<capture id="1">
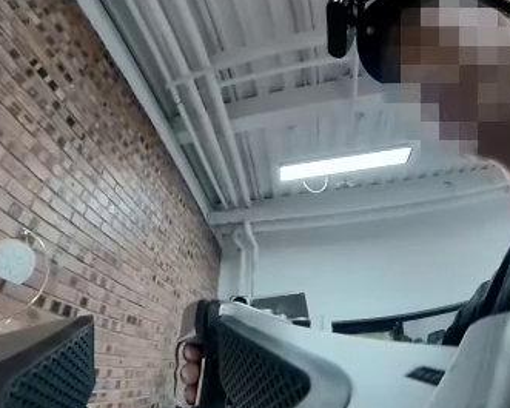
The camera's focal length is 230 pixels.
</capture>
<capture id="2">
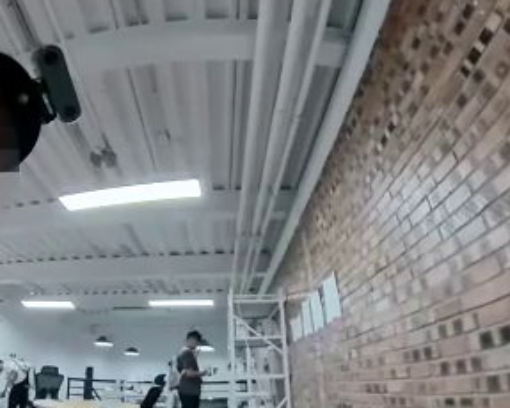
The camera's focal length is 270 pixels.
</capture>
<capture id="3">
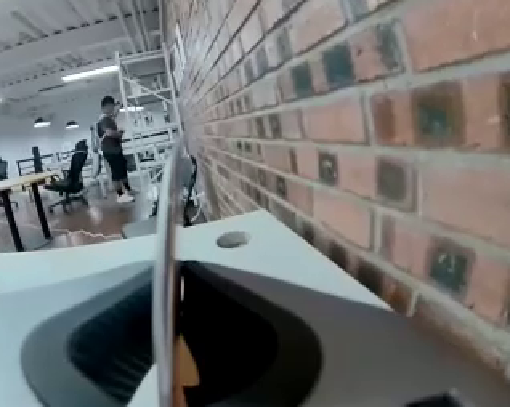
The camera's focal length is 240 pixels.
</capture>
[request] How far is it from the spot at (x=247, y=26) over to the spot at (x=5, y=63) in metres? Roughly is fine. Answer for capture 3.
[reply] about 4.78 m
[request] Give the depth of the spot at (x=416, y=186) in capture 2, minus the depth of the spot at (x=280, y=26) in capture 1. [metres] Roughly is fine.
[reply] -0.69 m
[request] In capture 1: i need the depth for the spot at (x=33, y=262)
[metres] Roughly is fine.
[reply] about 0.42 m
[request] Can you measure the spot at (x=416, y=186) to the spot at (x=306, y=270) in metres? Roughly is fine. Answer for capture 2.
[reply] about 1.42 m
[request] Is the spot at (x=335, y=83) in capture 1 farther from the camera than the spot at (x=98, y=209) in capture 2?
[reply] no
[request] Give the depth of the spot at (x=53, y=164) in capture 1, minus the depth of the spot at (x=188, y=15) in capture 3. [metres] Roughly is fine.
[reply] -0.19 m
